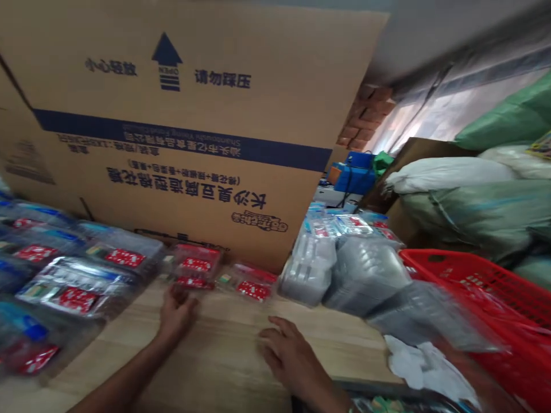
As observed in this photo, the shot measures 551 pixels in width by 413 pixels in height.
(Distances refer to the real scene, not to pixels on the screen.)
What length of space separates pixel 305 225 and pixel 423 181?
86.6 centimetres

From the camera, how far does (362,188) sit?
1.705 m

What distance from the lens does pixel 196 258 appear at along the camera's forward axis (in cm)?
48.6

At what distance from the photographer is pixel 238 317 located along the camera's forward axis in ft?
1.402

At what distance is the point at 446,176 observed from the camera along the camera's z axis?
103.7 centimetres

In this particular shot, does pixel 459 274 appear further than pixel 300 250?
Yes

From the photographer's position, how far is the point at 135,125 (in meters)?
0.350

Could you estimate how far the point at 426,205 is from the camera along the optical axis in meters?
1.033

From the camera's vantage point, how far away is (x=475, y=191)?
2.623 ft

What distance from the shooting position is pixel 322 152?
13.41 inches

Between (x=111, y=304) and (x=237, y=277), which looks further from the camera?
(x=237, y=277)

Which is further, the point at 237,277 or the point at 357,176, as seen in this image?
the point at 357,176

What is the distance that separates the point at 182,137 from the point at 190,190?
15.6cm

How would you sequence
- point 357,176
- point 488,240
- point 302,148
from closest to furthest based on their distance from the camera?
point 302,148, point 488,240, point 357,176

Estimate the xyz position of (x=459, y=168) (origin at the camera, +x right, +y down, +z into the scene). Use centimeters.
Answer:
(93.1, -25.5, 101.6)

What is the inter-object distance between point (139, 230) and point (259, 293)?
0.452 metres

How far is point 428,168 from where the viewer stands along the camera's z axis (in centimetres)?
111.1

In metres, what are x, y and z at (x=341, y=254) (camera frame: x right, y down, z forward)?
(0.184, 0.180, 0.532)

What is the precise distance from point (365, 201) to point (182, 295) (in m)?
1.655

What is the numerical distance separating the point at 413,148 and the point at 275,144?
1.252 metres

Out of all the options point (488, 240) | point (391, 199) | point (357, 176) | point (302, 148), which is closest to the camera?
point (302, 148)

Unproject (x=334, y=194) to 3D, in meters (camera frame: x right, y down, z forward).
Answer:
(0.533, -0.142, 1.719)

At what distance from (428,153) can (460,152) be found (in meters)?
0.137
